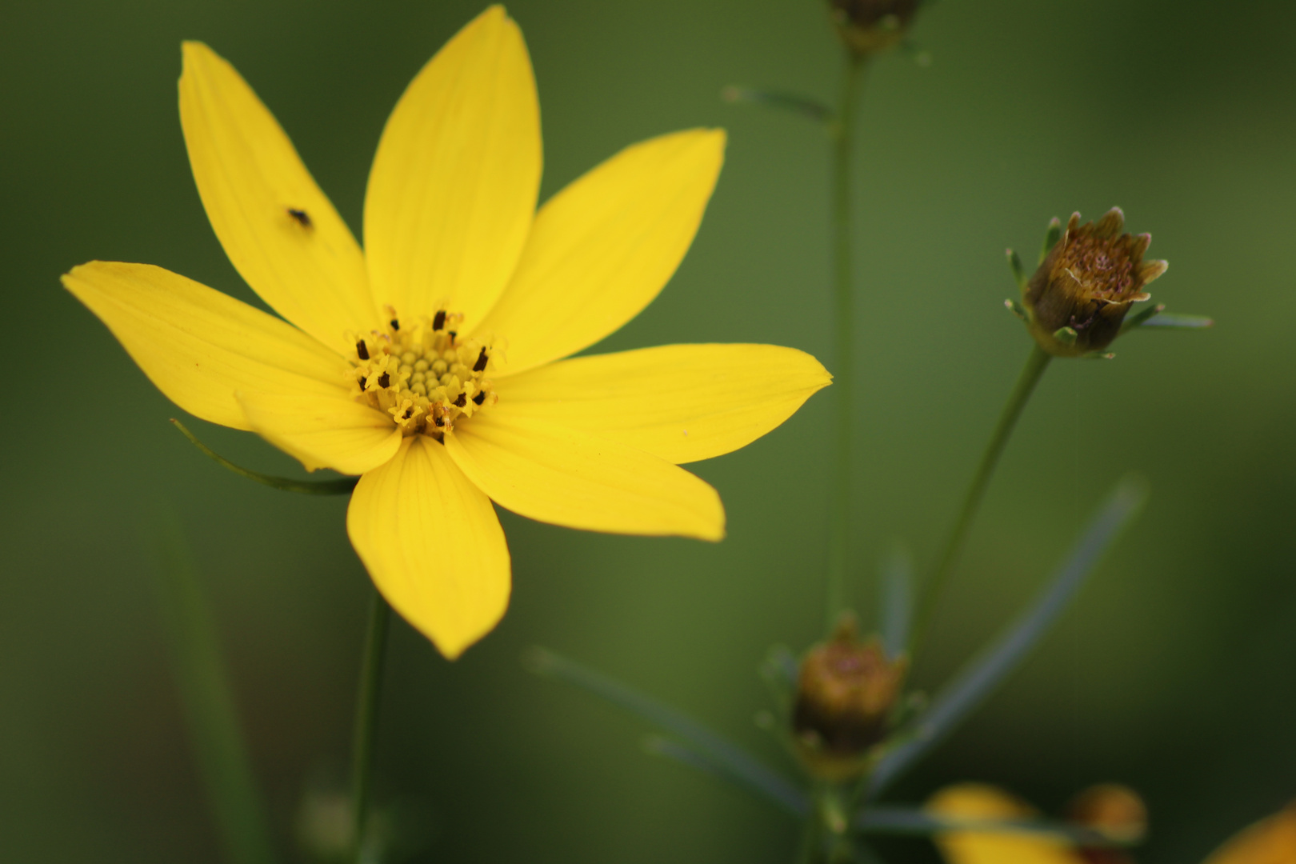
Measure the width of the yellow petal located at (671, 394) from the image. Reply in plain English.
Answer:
I'd say 0.7 cm.
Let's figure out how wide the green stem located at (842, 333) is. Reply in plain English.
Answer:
Something like 0.1 cm.
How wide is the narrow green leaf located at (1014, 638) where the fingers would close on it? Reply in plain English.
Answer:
Probably around 0.2 cm.
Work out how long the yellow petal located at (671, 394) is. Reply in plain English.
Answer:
My estimate is 2.0 cm.
